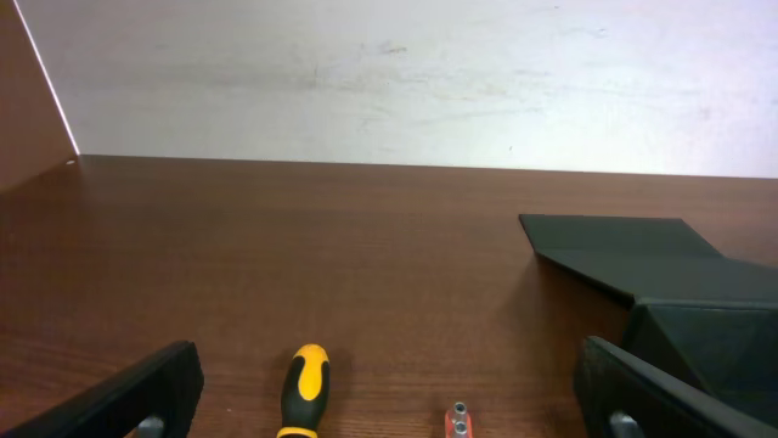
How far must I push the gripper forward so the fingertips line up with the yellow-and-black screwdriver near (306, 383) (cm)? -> 11 centimeters
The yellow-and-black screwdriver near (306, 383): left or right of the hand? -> left
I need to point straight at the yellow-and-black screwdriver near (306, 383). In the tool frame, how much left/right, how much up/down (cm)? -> 5 centimeters to the left, 13 centimeters down
